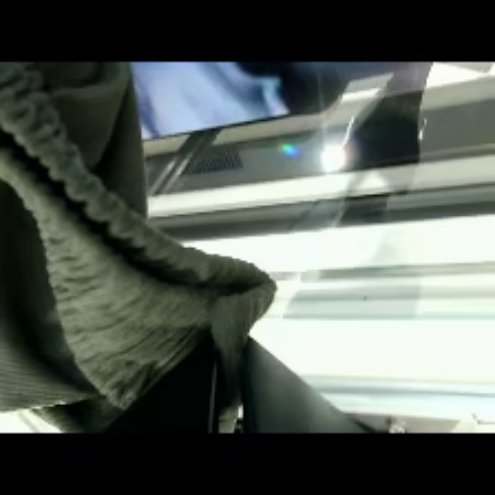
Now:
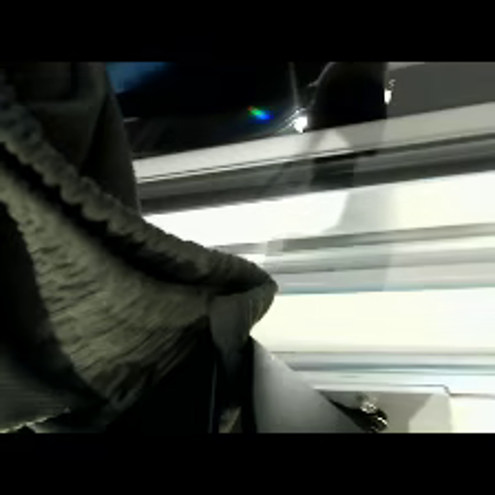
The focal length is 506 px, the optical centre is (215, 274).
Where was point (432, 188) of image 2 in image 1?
[463, 225]
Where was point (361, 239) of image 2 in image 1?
[393, 271]
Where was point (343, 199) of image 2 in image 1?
[374, 234]
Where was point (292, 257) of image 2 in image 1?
[326, 286]
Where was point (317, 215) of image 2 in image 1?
[351, 247]
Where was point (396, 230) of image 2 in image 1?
[427, 264]
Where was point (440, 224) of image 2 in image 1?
[471, 259]
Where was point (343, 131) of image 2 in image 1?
[378, 169]
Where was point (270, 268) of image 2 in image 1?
[304, 294]
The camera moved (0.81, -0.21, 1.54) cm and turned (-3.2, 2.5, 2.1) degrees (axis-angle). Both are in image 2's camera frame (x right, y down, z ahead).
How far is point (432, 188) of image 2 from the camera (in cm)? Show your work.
Match in image 1: (463, 225)
Lens distortion: small
Without the rotation = (463, 225) rotated by (3.2, -2.5, -2.1) degrees = (435, 189)
Disparity in x = 435 - 432 = 3 px, too small to triangulate
Depth ~ 22.7 cm
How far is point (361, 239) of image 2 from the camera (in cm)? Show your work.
Match in image 1: (393, 271)
Lens distortion: small
Without the rotation = (393, 271) rotated by (3.2, -2.5, -2.1) degrees = (368, 237)
Disparity in x = 368 - 361 = 7 px, too small to triangulate
Depth ~ 25.2 cm
